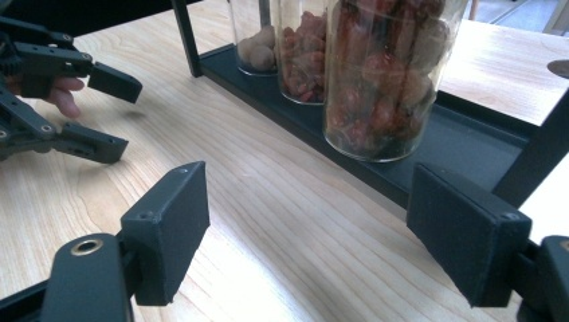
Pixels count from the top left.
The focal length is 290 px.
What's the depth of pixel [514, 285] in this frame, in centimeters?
Its depth is about 6.4 centimeters.
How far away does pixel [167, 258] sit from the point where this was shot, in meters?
Roughly 0.068 meters.
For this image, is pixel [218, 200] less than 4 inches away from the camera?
nope
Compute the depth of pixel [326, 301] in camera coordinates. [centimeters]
Roughly 13.8 centimeters from the viewpoint.
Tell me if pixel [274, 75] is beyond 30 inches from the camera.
nope
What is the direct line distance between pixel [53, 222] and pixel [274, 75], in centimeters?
That's roughly 20.0 centimeters.
